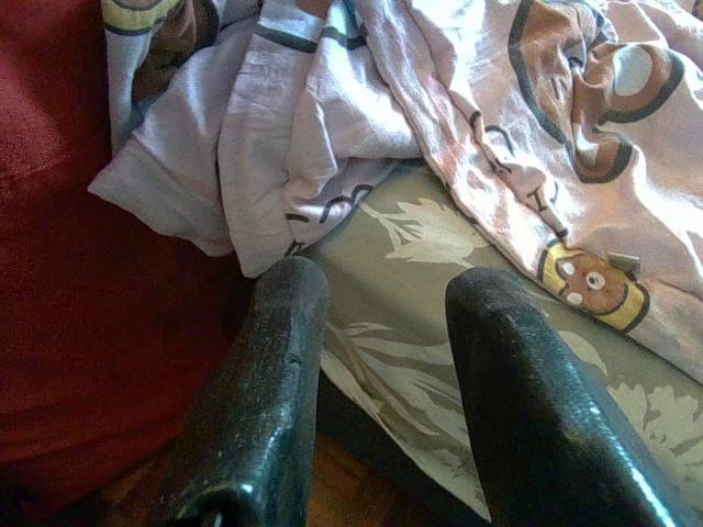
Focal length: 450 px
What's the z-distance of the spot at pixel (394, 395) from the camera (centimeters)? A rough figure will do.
40 centimeters
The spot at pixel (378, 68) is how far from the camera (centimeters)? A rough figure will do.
34 centimeters
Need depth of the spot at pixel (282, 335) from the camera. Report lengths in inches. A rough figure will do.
3 inches
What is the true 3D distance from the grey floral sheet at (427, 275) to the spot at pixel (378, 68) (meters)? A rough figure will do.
0.16 meters
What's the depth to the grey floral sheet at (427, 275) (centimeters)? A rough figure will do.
33 centimeters
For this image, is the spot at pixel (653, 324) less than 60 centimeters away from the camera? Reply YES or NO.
YES
